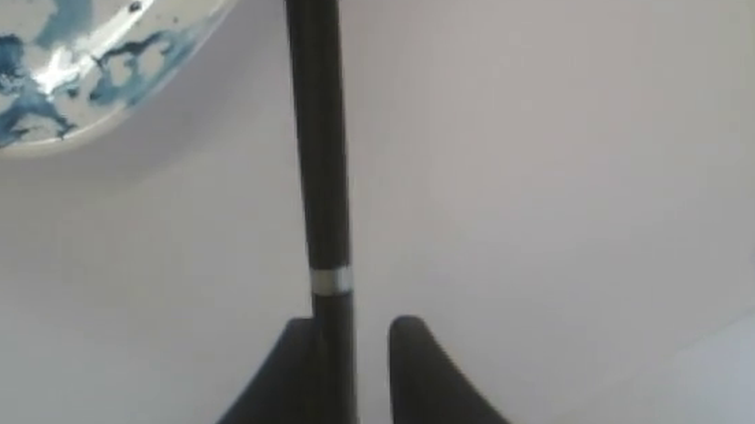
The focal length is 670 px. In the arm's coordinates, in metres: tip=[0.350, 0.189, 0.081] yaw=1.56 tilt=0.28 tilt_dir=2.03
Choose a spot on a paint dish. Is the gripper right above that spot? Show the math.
Paint dish: pixel (55, 11)
Going straight down, the gripper lands at: (281, 252)
Gap right in the image ~ -0.052 m
Gap up in the image ~ 0.063 m
Image right, in the arm's axes = (cos(yaw), sin(yaw)) = (cos(1.56), sin(1.56)) = (0.011, 1.000)
Image up, in the arm's axes = (-sin(yaw), cos(yaw)) = (-1.000, 0.011)
Move = gap right * image right + gap up * image up = -0.052 * (0.011, 1.000) + 0.063 * (-1.000, 0.011) = (-0.064, -0.051) m
Target = tip + move = (0.350, 0.189) + (-0.064, -0.051) = (0.286, 0.138) m
Length of the move = sqrt((-0.064)**2 + (-0.051)**2) = 0.082 m
Lined up (within 0.02 m)? 0.082 >= 0.02, so no
